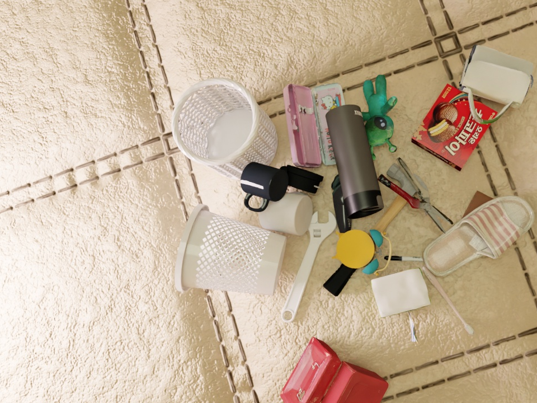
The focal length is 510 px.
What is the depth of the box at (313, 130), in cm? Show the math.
Edge pixels: (313, 87), (313, 167)
True size ~ 18.9 cm
Size in pixels = 167 - 87 = 80 px
Distance from the camera = focal length * true size / size in pixels = 510 * 18.9 / 80 = 120.5 cm
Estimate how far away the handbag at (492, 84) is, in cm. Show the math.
Edge pixels: (505, 53), (480, 124)
True size ~ 16.6 cm
Size in pixels = sqrt((505 - 480)**2 + (124 - 53)**2) = 75 px
Distance from the camera = focal length * true size / size in pixels = 510 * 16.6 / 75 = 112.9 cm
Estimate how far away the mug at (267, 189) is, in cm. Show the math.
Edge pixels: (259, 163), (259, 212)
True size ~ 10.6 cm
Size in pixels = 212 - 163 = 49 px
Distance from the camera = focal length * true size / size in pixels = 510 * 10.6 / 49 = 110.3 cm
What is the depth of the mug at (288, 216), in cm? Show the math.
Edge pixels: (258, 213), (313, 213)
True size ~ 12.5 cm
Size in pixels = 313 - 258 = 55 px
Distance from the camera = focal length * true size / size in pixels = 510 * 12.5 / 55 = 115.9 cm
